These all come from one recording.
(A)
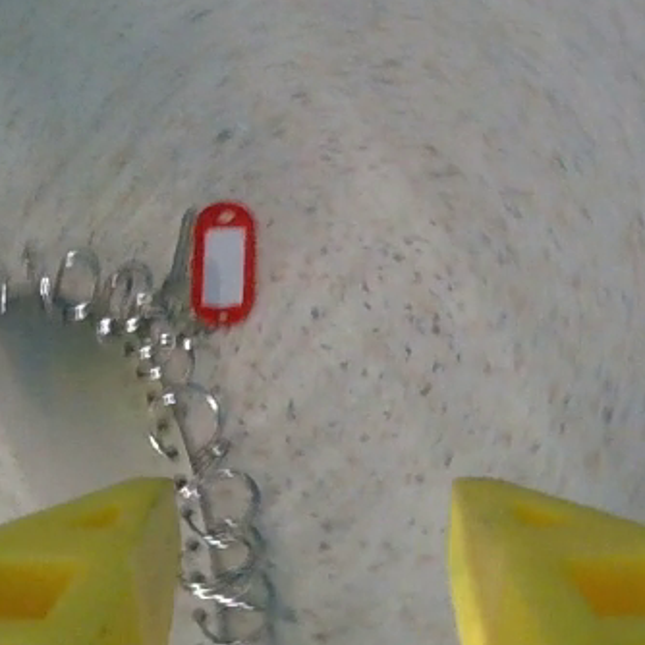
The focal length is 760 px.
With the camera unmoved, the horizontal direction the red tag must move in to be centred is right.
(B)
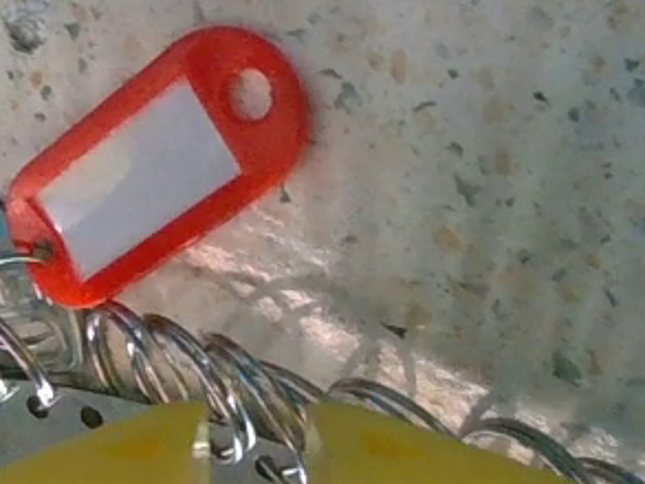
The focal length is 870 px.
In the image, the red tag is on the left.
